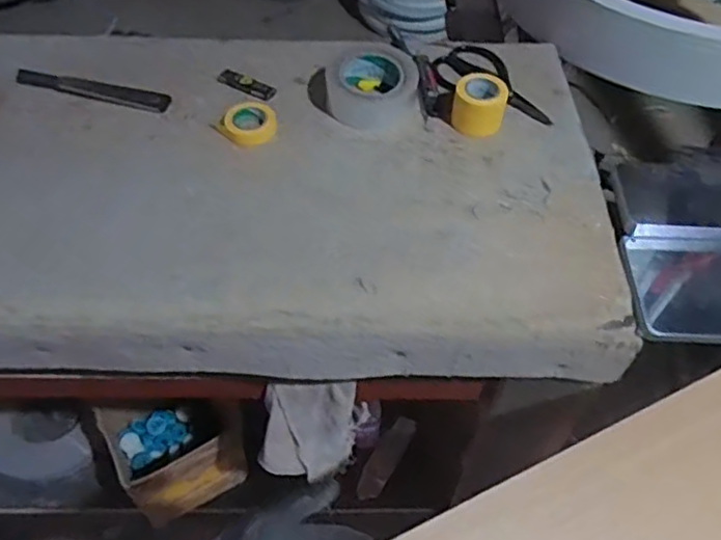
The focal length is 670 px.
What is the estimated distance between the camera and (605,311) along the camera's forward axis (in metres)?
0.72

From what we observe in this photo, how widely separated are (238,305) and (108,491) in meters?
0.69

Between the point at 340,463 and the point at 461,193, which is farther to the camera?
the point at 340,463

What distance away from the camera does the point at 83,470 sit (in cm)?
122.9

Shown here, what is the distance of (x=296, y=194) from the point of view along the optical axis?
80.0cm

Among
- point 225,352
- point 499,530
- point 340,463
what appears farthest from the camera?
point 340,463

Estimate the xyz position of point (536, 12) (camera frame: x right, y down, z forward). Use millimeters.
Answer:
(262, -381, 1003)

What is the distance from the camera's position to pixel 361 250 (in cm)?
74.8

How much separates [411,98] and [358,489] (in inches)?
26.88

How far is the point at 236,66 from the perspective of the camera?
930 mm

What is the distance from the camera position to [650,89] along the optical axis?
38.19 inches

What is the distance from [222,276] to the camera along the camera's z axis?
73.1cm

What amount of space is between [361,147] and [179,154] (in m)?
0.23

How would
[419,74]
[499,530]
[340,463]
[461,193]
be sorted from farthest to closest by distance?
1. [340,463]
2. [419,74]
3. [461,193]
4. [499,530]

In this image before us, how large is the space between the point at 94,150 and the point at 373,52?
386 millimetres

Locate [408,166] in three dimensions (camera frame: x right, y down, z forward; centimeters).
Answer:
(5.9, -12.7, 83.1)

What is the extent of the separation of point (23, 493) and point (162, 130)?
29.38 inches

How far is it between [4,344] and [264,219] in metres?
0.30

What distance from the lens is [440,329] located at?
0.71 meters

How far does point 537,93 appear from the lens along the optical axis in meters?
0.93

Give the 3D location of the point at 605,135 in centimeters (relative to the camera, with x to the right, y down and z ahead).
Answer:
(78.6, -43.1, 216.1)

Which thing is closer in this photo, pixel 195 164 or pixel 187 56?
pixel 195 164

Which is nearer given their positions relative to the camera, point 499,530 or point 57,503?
point 499,530
